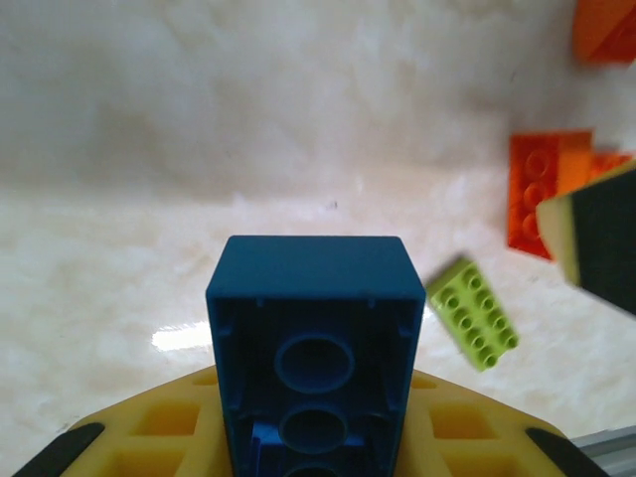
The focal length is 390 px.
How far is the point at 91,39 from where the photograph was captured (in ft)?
0.485

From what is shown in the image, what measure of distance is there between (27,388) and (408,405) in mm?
177

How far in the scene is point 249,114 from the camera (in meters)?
0.169

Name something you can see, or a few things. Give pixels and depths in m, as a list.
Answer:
- blue brick (313, 318): 0.062 m

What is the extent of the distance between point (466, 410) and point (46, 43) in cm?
18.0

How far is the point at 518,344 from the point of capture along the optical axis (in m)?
0.241

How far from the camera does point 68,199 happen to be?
0.518 feet

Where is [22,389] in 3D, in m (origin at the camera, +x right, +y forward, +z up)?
(-0.127, 0.170, -0.065)

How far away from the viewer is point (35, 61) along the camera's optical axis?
14.5 centimetres

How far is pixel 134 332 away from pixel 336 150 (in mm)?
125

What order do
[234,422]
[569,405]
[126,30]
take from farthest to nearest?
[569,405]
[126,30]
[234,422]

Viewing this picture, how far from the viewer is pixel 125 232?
0.166 meters

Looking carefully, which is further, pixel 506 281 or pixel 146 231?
pixel 506 281

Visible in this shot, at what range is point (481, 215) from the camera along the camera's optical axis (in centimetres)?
21.2

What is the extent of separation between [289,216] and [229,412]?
128 millimetres

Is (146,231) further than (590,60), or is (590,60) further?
(590,60)

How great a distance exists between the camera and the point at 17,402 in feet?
0.559

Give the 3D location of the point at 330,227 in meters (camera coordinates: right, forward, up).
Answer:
(0.009, 0.191, 0.007)
